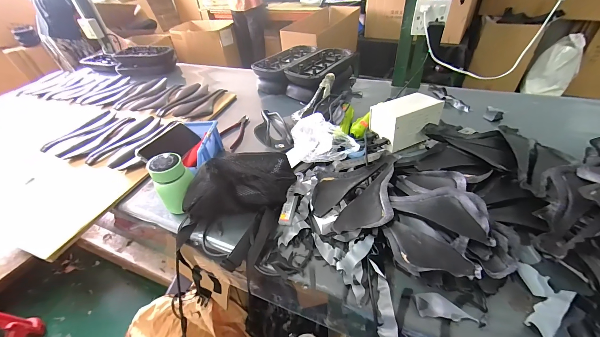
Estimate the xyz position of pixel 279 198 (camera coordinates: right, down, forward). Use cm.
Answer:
(-4.4, 6.5, 54.3)

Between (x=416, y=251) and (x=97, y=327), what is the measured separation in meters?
1.604

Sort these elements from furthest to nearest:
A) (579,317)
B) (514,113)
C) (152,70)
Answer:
(152,70) > (514,113) > (579,317)

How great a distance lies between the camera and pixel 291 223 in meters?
0.500

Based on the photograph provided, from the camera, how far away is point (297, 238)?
479mm

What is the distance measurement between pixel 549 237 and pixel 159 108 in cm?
110.3

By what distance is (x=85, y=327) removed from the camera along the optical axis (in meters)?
1.255

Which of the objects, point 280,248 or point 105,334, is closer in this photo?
point 280,248

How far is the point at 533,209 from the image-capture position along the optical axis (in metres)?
0.462

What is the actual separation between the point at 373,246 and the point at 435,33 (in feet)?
2.098

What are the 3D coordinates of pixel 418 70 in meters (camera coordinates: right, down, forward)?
(0.410, -0.338, 0.875)

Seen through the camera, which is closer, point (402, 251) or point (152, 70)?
point (402, 251)

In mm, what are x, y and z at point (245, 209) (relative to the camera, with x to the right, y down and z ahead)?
(-111, 83, 515)

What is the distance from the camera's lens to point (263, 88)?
0.954m

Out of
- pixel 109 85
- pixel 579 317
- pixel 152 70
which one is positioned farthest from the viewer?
pixel 152 70

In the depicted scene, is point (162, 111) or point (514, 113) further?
point (162, 111)

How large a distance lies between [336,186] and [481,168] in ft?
1.057

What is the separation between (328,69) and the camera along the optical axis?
85.8 centimetres

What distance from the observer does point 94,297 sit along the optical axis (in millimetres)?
1363

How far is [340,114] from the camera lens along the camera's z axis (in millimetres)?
702

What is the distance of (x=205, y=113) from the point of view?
2.876 ft

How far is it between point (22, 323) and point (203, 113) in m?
1.333

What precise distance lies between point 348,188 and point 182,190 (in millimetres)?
347
